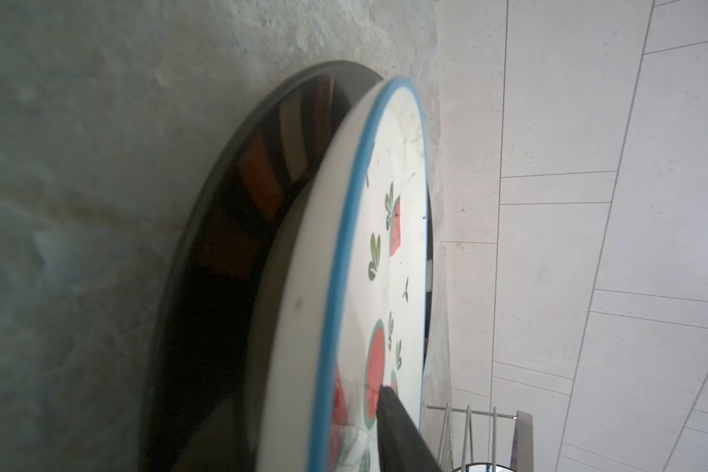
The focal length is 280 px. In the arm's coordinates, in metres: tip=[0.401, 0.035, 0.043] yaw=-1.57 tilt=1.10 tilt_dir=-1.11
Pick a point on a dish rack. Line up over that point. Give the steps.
Dish rack: at (520, 442)
Spot straight below the gripper: (337, 402)
Gap right in the image ≈ 0.248 m
Gap up in the image ≈ -0.150 m
Image right, in the arm's axes = (cos(yaw), sin(yaw)) = (cos(-1.57), sin(-1.57)) = (0.001, -1.000)
Image up, in the arm's axes = (-sin(yaw), cos(yaw)) = (1.000, 0.001)
Move = gap right × image right + gap up × image up = 0.248 × (0.001, -1.000) + (-0.150) × (1.000, 0.001) = (-0.150, -0.248) m
Target = tip + move = (0.401, 0.035) + (-0.150, -0.248) = (0.251, -0.213) m
Length of the move = √((-0.150)² + (-0.248)²) = 0.290 m
Lined up before the move (within 0.02 m)? 0.290 ≥ 0.02, so no
